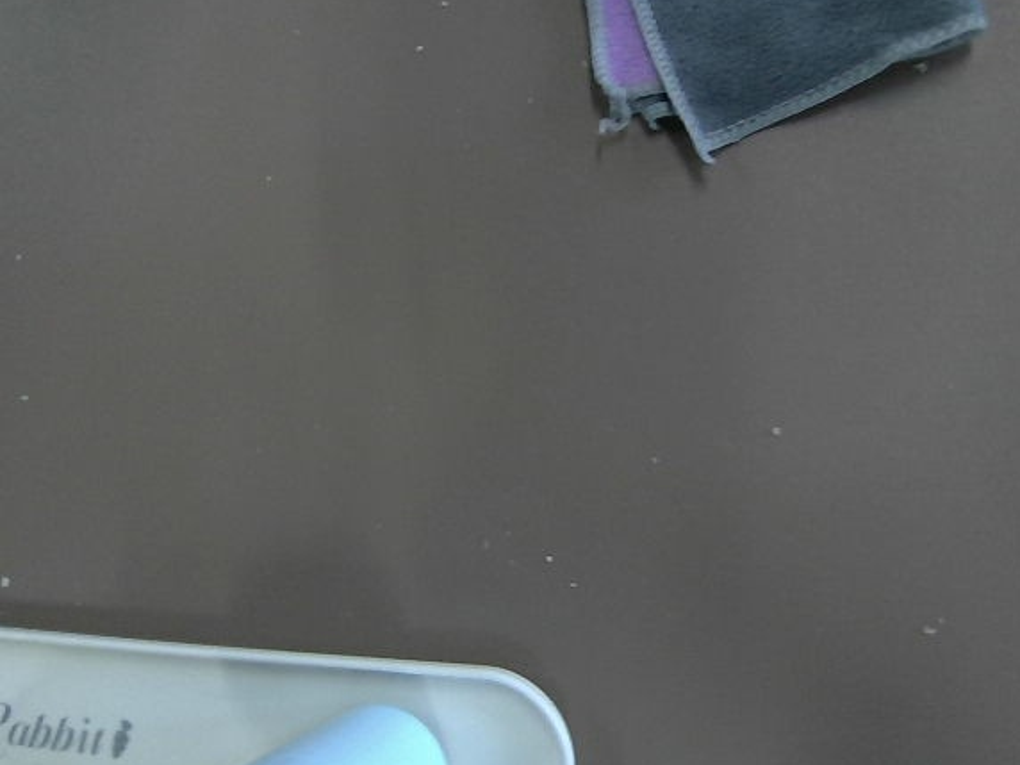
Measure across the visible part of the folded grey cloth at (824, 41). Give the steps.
Physical span ≈ 13.1 cm
Opposite edges: (589, 41), (972, 41)
Apparent span = 972 - 589 = 383 px
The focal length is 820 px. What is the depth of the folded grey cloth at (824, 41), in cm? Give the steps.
Distance = focal length * physical span / apparent span = 820 * 13.1 / 383 = 28.0 cm
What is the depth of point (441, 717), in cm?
31.4
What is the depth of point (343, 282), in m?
0.330
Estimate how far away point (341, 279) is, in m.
0.330
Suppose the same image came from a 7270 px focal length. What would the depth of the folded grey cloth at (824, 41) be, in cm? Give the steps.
Distance = focal length * physical span / apparent span = 7270 * 13.1 / 383 = 248.7 cm
